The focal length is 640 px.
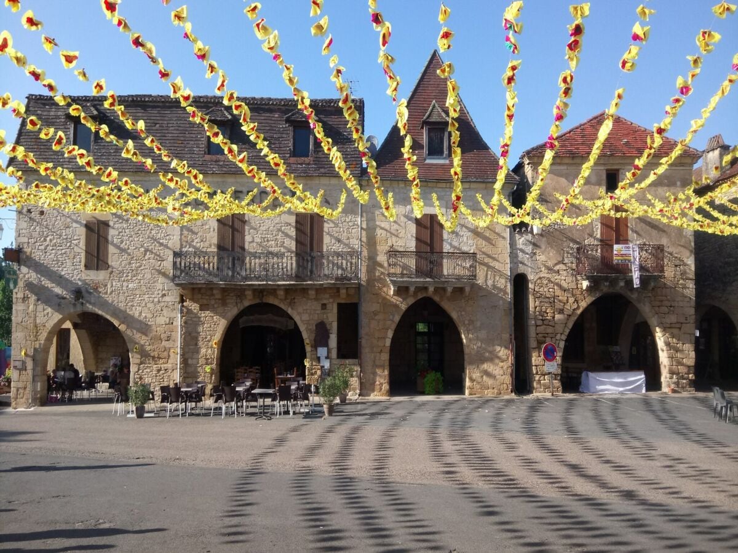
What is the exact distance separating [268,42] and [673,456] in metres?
8.62

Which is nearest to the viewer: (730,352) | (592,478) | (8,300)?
(592,478)

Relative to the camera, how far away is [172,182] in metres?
9.33

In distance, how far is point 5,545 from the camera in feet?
19.3

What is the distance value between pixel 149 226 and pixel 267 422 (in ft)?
27.3

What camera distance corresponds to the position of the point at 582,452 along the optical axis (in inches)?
406

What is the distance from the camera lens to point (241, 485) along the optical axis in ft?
26.8

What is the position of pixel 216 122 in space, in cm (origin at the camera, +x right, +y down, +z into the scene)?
(-465, -471, 1955)

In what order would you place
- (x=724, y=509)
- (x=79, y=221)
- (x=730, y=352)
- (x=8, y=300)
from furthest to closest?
(x=8, y=300) > (x=730, y=352) > (x=79, y=221) > (x=724, y=509)

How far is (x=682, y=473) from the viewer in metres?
8.85

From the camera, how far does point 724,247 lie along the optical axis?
2200 centimetres

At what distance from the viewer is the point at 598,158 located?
763 inches

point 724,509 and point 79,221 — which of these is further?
point 79,221

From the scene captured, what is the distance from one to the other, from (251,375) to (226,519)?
1302 cm

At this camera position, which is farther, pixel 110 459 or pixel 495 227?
pixel 495 227

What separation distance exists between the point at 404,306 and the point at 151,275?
7674 millimetres

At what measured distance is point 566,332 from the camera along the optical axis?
1973 cm

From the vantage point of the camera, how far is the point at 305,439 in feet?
38.7

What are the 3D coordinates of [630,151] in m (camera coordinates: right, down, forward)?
(8.13, -3.90, 19.91)

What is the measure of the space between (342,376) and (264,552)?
1034 centimetres

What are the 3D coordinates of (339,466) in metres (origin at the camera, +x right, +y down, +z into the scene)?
(-0.43, 2.79, 9.39)

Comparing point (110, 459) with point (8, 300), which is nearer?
point (110, 459)

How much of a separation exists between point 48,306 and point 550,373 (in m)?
15.1
